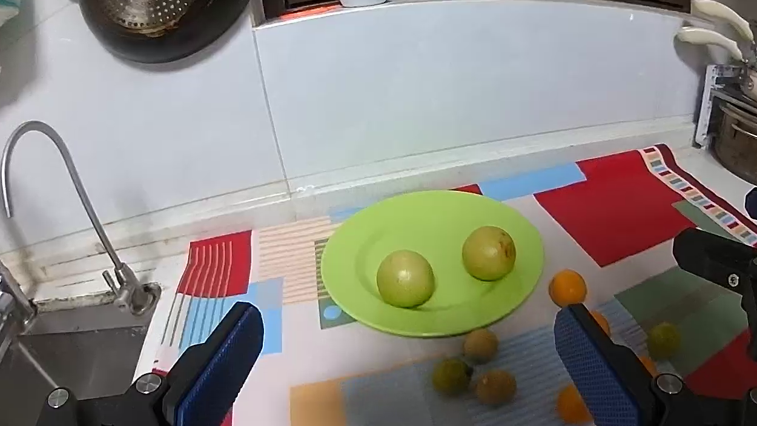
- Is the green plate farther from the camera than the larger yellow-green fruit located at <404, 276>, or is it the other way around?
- the green plate
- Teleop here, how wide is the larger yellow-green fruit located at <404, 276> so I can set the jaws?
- 5.0cm
